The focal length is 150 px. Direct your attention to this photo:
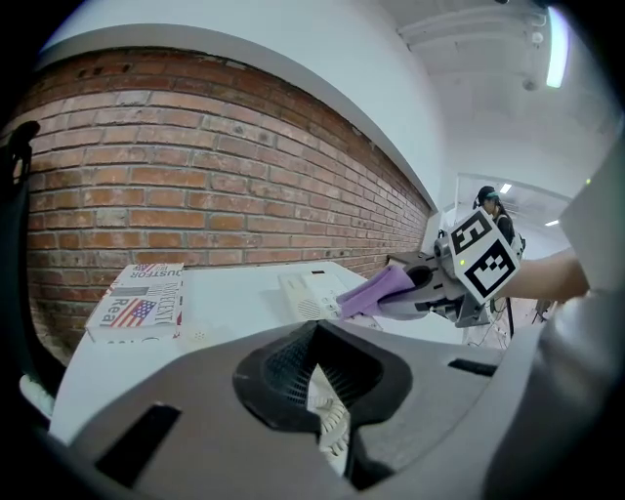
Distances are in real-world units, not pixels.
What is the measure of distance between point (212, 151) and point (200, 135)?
64mm

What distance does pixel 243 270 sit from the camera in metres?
0.466

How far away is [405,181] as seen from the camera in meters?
1.128

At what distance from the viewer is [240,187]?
42.2 centimetres

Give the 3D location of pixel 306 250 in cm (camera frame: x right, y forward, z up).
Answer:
(-3.5, 65.4, -0.6)

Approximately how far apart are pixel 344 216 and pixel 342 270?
0.292 meters

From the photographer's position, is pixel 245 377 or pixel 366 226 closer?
pixel 245 377

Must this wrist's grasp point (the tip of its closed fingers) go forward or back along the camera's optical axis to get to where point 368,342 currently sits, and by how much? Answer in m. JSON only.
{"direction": "back", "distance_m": 0.041}

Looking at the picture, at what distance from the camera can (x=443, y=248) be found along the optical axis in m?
0.160

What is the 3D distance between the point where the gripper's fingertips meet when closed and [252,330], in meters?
0.199

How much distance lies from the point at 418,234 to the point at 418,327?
1949 mm

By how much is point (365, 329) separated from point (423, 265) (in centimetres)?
18.3

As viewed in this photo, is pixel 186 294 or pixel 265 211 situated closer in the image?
pixel 186 294

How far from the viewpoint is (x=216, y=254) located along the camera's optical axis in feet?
1.404

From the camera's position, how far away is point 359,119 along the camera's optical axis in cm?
51.3

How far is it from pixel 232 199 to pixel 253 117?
0.285 m

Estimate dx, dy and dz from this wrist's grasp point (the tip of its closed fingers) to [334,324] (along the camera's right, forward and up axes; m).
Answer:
(0.007, -0.010, -0.002)

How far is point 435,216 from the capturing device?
2.015 meters

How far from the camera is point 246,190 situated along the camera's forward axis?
1.430 ft

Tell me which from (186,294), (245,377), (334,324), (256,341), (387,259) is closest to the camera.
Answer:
(245,377)

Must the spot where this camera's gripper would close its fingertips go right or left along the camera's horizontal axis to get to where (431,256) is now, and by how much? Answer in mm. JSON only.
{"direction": "right", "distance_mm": 183}

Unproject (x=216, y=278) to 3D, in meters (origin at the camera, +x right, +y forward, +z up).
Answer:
(-0.283, 0.378, -0.086)

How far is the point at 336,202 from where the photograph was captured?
2.260 feet

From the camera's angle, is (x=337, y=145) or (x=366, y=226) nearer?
(x=337, y=145)

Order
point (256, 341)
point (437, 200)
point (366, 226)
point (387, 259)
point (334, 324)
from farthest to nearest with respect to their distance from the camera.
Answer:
point (437, 200), point (387, 259), point (366, 226), point (334, 324), point (256, 341)

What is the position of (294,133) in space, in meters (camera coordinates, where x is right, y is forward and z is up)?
(-0.073, 0.467, 0.435)

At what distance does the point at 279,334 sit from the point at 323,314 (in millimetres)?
195
